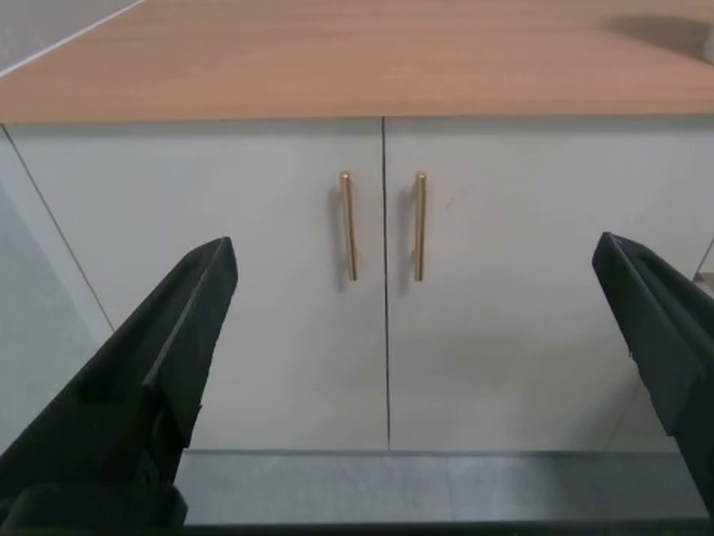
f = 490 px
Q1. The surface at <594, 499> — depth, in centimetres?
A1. about 92.4 cm

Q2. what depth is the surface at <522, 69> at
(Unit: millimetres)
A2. about 539 mm

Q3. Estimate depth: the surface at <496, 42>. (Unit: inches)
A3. about 25.2 in

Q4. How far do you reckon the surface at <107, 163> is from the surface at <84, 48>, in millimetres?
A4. about 239 mm

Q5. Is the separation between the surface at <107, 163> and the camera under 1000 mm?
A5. yes

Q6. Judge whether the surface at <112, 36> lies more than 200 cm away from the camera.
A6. no

